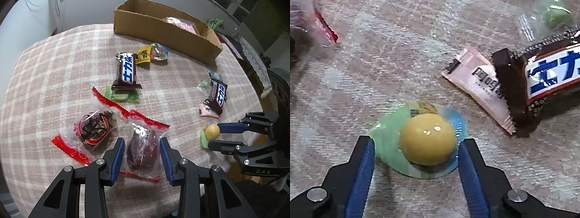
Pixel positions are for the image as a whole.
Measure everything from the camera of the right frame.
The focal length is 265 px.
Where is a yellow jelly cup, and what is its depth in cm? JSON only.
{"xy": [426, 139], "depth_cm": 12.0}
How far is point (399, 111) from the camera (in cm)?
14.2
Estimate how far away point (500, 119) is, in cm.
12.6
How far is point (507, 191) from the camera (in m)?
0.078
